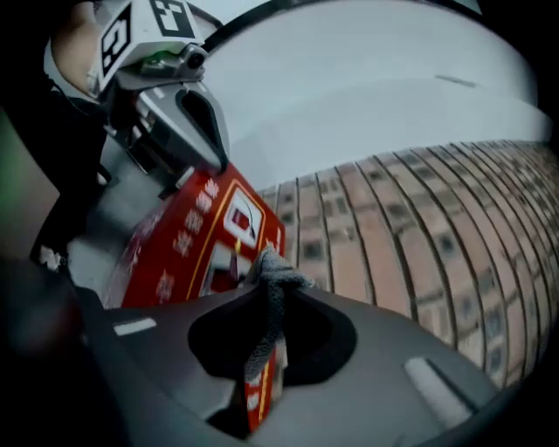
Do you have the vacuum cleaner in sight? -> No.
What's the distance between the point at <363, 241> and the point at <393, 214> (inches)? Digits only. -> 3.3
which of the fire extinguisher box and the point at <330, 257> does the camera see from farther away -> point at <330, 257>
How far is the point at <393, 280> located from the point at <259, 240> (inches)? Digits only. -> 8.4
how far behind the grey cloth at pixel <277, 273>, depth-wise, is the point at <273, 244> (inches)? Digits only. -> 4.9
